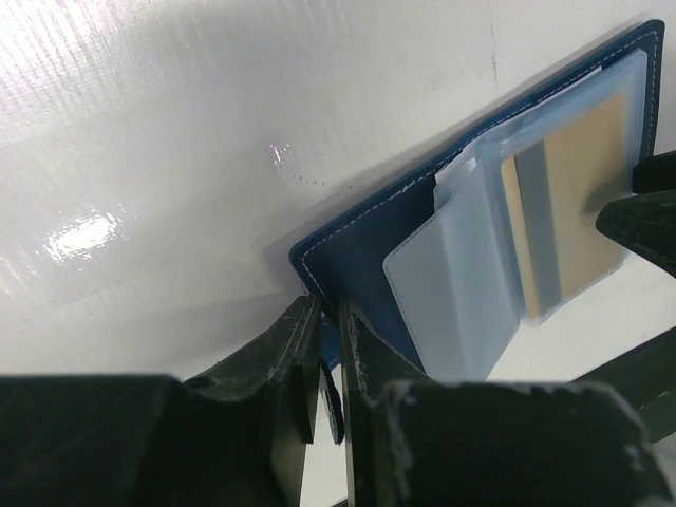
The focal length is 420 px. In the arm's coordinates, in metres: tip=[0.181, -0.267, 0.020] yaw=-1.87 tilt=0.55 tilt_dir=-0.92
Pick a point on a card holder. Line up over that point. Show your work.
Card holder: pixel (508, 240)
Where the gripper would land: (327, 298)
Offset right in the image: about 0.077 m
Offset up in the image: about 0.013 m
Image right, in the arm's axes = (cos(yaw), sin(yaw)) = (cos(-1.87), sin(-1.87)) = (-0.295, -0.956)
Image up, in the arm's axes = (-sin(yaw), cos(yaw)) = (0.956, -0.295)
Move = offset right * image right + offset up * image up = 0.077 * (-0.295, -0.956) + 0.013 * (0.956, -0.295) = (-0.010, -0.077) m
Goal = tip + move = (0.181, -0.267) + (-0.010, -0.077) = (0.171, -0.344) m
Length of the move = sqrt((-0.010)^2 + (-0.077)^2) = 0.078 m
Lined up before the move (within 0.02 m)? 0.078 >= 0.02, so no
